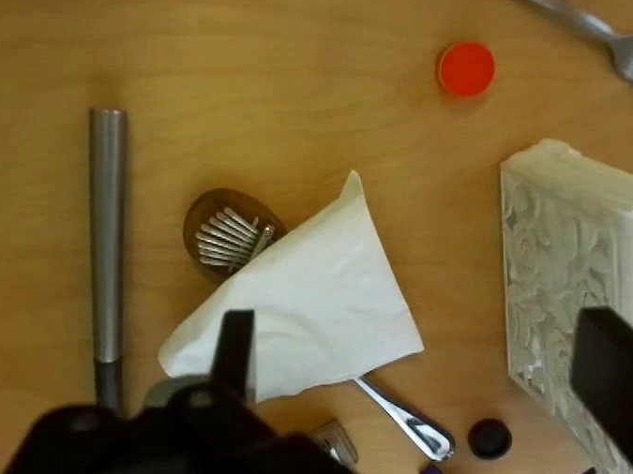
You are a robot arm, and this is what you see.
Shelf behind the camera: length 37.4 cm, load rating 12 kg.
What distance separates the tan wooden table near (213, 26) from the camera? 16.2 inches
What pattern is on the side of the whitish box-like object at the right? It has a cut-out pattern of swirls and leafy shapes.
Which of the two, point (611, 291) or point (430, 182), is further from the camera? Point (430, 182)
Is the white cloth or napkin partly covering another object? Yes, it is.
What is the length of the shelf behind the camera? 37.4 cm
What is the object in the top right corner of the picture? It is a metal utensil that looks like a fork, partly cut off by the edge.
